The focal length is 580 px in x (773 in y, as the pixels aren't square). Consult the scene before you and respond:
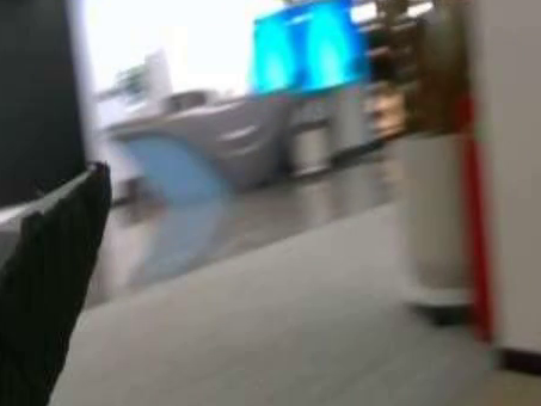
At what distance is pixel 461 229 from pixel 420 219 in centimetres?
13.7

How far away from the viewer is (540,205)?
1.392 meters

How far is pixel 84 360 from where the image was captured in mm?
2227

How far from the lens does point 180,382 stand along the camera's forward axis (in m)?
1.866

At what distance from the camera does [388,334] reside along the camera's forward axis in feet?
6.260

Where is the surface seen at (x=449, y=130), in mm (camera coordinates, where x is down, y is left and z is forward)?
(-179, -593, 1867)

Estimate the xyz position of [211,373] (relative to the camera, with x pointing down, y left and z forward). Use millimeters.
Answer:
(415, 187, 1901)

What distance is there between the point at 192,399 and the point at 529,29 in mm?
1204

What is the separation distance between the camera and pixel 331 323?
6.936ft

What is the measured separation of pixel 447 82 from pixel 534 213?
597mm

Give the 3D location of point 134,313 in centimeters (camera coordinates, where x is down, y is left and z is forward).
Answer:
(38.8, 63.5, 275.7)

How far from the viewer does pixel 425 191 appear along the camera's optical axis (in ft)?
6.042

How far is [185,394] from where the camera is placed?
1779mm

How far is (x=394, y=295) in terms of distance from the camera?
2264 mm

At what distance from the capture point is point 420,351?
5.687 ft

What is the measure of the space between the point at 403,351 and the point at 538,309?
0.453 metres
